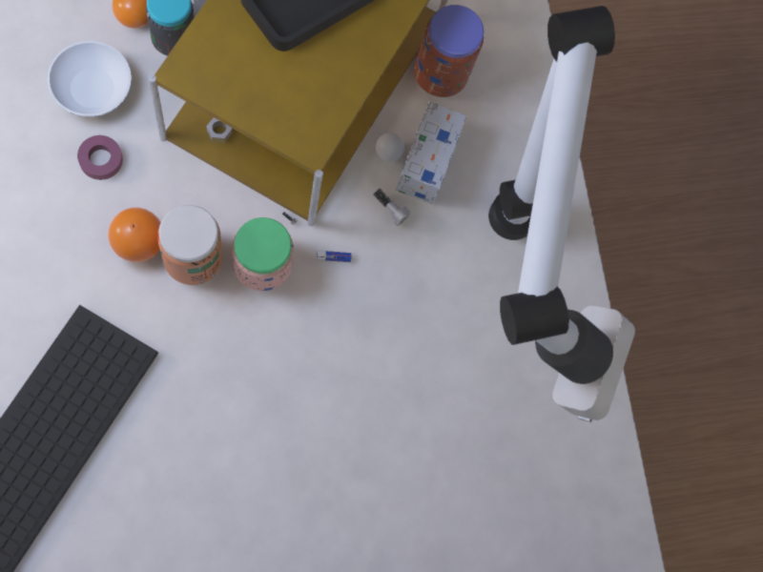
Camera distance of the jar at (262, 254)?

Around 1.57 meters

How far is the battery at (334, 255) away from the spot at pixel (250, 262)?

Around 0.15 meters

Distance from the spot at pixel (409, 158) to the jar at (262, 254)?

Around 0.26 meters

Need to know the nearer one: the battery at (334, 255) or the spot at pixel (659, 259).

The battery at (334, 255)

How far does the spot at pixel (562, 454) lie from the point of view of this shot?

Around 1.64 meters

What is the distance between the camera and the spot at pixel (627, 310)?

Around 2.49 meters

